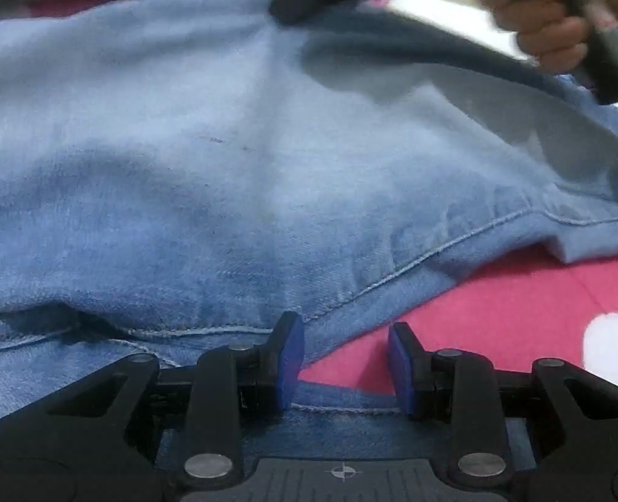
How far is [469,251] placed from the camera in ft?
0.596

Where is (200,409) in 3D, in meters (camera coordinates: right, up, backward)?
(-0.020, -0.030, -0.082)

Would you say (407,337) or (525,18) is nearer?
(407,337)

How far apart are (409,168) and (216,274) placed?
0.100 meters

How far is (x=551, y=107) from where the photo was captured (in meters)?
0.254

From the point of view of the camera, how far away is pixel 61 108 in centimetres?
17.3

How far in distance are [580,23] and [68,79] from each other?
253 millimetres

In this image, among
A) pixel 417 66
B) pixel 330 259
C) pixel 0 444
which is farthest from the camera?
pixel 417 66

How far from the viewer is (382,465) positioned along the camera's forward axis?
0.217 feet

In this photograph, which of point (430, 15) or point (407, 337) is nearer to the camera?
point (407, 337)

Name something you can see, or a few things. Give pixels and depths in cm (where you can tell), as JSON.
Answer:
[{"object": "pink fleece blanket", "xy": [498, 312], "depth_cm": 18.2}, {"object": "light blue denim jeans", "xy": [171, 164]}]

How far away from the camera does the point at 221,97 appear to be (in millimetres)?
202

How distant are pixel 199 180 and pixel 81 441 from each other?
109 mm

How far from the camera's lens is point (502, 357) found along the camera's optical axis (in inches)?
6.63

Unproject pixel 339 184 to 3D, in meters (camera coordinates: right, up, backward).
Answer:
(0.012, 0.026, -0.182)

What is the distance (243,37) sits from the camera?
230 millimetres

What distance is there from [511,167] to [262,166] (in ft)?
0.428

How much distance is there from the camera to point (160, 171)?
0.156 meters
